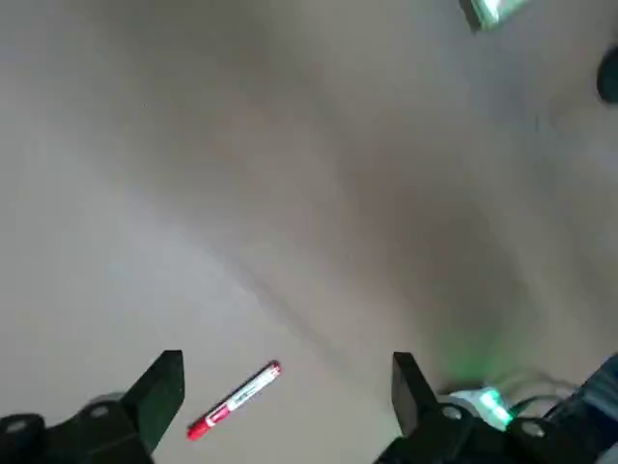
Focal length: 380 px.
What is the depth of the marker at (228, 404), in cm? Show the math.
True size ~ 14.8 cm
Endpoints: (187, 438), (279, 365)
Size in the image = sqrt((279 - 187)**2 + (438 - 365)**2) = 117 px
Distance from the camera = focal length * true size / size in the image = 380 * 14.8 / 117 = 48.1 cm
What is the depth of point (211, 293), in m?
0.45
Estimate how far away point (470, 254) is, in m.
0.55
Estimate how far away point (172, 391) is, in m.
0.13
